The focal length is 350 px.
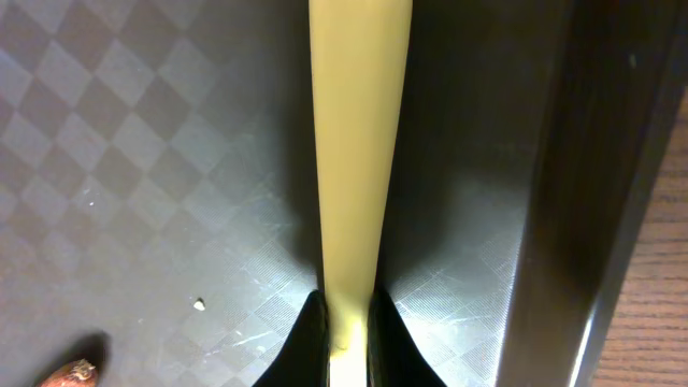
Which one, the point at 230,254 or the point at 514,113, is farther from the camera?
the point at 230,254

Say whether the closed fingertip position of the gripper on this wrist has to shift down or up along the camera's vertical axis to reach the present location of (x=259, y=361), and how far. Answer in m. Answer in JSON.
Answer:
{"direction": "down", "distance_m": 0.021}

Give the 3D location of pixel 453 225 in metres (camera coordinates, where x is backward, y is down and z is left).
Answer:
(-0.089, 0.008, -0.029)

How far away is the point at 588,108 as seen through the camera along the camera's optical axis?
0.074 meters

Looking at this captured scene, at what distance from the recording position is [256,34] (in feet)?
0.264

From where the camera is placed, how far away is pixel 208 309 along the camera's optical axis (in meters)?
0.110

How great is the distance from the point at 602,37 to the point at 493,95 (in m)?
0.023

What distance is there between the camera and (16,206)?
10.7cm

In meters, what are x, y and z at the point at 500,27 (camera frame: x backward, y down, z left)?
(-0.073, -0.035, -0.034)

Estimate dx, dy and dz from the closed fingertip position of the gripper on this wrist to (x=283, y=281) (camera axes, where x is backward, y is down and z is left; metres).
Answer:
(-0.008, -0.009, 0.017)

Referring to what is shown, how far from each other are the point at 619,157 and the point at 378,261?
60 mm

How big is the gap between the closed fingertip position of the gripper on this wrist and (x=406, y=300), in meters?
0.020

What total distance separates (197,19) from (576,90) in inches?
3.41

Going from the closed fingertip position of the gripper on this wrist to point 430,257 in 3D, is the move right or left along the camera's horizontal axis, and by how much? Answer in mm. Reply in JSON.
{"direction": "right", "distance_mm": 24}

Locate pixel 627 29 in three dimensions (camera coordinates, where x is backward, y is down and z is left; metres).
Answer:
(-0.069, -0.032, -0.057)

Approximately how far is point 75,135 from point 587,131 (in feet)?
0.424

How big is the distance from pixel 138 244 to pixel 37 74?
53 mm

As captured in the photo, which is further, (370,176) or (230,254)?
(230,254)

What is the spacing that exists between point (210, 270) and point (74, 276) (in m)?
0.049

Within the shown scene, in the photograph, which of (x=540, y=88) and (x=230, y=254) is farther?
(x=230, y=254)

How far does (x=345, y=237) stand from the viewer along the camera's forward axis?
0.083 meters

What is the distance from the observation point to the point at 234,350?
0.115 m

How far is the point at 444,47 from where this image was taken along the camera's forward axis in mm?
76

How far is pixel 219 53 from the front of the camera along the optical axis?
0.083m

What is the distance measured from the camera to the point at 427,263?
93 millimetres
